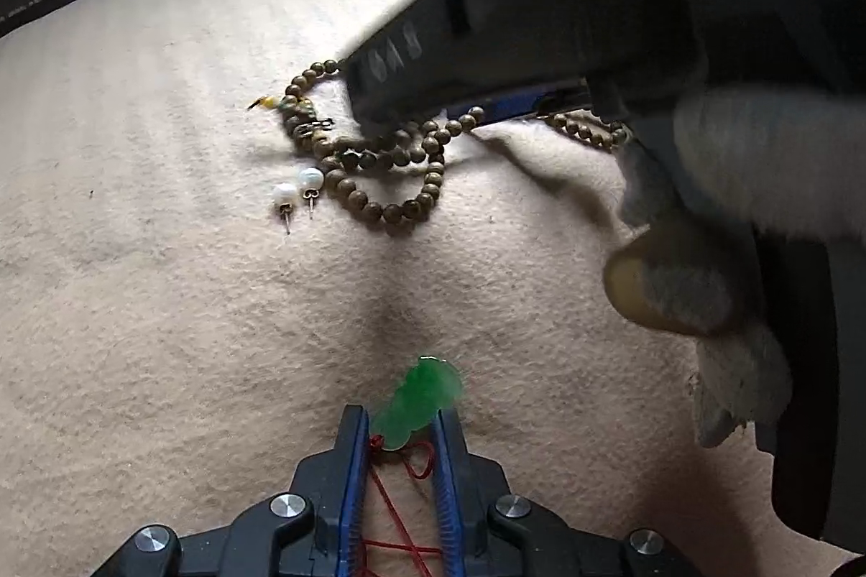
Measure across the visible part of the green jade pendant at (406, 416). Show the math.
Real size: about 3.2 cm
Edges: (379, 448), (451, 365)
Apparent size = sqrt((451 - 379)^2 + (448 - 365)^2) = 110 px
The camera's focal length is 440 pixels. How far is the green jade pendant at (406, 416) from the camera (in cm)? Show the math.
Depth = focal length * real size / apparent size = 440 * 3.2 / 110 = 12.8 cm
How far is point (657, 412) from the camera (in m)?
0.14
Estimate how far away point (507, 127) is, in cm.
18.4
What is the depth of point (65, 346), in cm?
11.5
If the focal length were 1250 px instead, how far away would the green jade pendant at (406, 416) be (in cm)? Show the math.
Depth = focal length * real size / apparent size = 1250 * 3.2 / 110 = 36.4 cm
